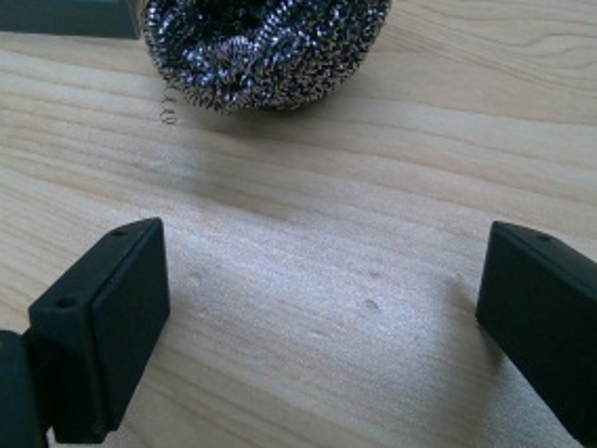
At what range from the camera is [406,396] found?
98 millimetres

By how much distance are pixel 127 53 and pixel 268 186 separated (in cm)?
6.7

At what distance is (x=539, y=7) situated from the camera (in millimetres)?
161

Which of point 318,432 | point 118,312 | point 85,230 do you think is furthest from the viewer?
point 85,230

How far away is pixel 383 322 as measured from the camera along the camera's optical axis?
0.345 ft

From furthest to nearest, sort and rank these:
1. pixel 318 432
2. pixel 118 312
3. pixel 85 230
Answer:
1. pixel 85 230
2. pixel 318 432
3. pixel 118 312

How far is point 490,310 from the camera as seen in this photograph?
9.9 centimetres

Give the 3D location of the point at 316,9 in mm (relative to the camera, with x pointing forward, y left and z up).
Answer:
(92, -4, 43)

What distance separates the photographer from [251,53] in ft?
0.308

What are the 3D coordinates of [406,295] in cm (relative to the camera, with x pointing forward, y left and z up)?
(10.8, -2.6, -1.7)

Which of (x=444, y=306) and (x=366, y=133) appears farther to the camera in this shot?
(x=366, y=133)

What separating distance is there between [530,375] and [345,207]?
0.058m

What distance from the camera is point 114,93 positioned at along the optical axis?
136 mm

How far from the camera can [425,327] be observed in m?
0.105

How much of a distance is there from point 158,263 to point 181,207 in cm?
3.4

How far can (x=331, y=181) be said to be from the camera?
12.3cm

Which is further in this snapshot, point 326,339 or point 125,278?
point 326,339

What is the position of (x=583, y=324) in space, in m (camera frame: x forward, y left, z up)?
(0.067, -0.041, -0.015)

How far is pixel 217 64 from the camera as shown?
96mm

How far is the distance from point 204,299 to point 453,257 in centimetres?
6.1

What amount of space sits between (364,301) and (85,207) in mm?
75

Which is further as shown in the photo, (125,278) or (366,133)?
(366,133)

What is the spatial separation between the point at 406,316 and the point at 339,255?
0.021 metres
